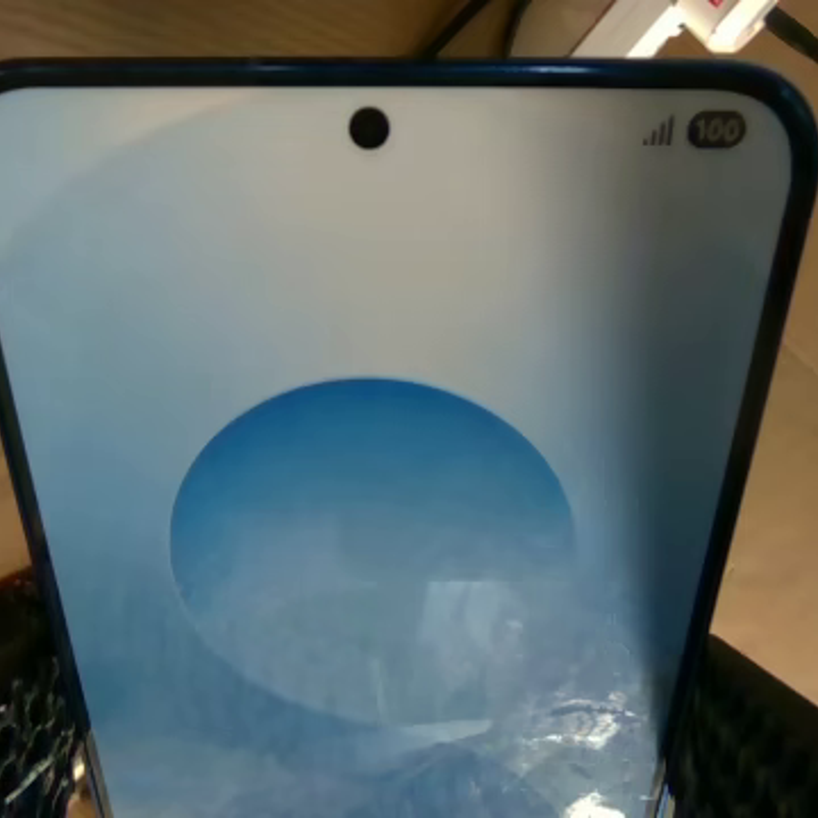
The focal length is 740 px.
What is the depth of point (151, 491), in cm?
7.5
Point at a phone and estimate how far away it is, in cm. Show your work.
Position in the image: (380, 294)
Endpoints: (3, 439), (753, 439)
Apparent size = 753 - 3 = 750 px
Actual size: about 7.4 cm
Distance = focal length * actual size / apparent size = 740 * 7.4 / 750 = 7.3 cm
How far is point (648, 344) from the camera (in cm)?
6.8
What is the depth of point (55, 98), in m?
0.061
